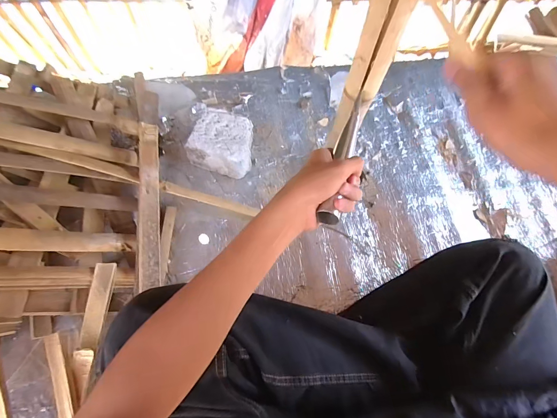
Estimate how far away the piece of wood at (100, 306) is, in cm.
49.7
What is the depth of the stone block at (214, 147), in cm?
66.5
